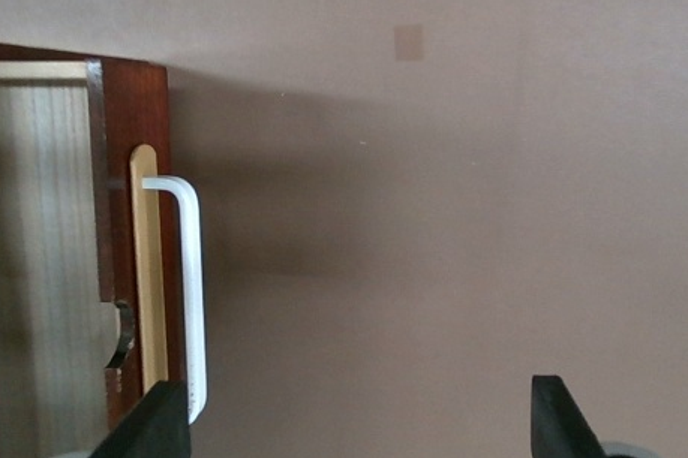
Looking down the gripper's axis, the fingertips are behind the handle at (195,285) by 245 mm.
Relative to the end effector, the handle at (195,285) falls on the left.
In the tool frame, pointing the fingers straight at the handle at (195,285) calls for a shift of 132 mm to the left and 70 mm down.
